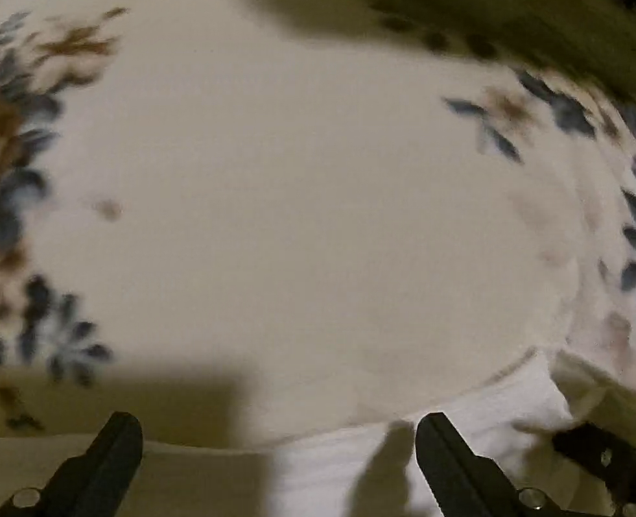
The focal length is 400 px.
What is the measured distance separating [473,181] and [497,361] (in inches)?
3.09

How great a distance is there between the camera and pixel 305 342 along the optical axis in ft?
0.464

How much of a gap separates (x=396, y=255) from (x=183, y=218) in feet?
0.271

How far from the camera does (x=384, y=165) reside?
0.164 meters

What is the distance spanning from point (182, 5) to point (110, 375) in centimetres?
19.9

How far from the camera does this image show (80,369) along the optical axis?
0.418 feet

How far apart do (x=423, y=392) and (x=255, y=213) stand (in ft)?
0.309

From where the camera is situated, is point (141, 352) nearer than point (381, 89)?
Yes

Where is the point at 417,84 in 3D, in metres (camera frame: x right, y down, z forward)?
(0.051, -0.089, 0.185)

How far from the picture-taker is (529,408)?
148 mm

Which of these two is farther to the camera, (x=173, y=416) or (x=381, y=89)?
(x=381, y=89)

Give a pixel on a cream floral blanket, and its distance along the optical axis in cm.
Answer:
(275, 204), 15.2 cm

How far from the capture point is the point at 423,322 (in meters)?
0.149

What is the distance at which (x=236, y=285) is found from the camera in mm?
143

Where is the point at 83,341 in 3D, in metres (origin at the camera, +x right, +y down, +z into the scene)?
(-0.088, 0.030, 0.130)

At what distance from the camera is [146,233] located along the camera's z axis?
143mm

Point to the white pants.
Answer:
[340,516]

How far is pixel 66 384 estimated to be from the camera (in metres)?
0.125
